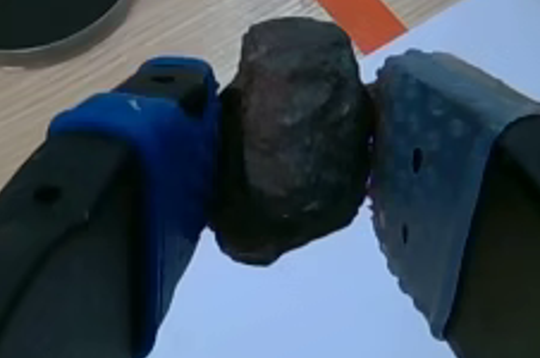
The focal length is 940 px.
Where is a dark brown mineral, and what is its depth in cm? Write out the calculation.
Pixel: (295, 130)
Edge pixels: (285, 252), (306, 19)
Apparent span = √((306 − 285)² + (252 − 19)²) = 234 px
Real span ≈ 3.5 cm
Depth = focal length × real span / apparent span = 940 × 3.5 / 234 = 14.1 cm
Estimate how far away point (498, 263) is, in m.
0.112
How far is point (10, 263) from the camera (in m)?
0.090
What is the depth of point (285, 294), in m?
0.303
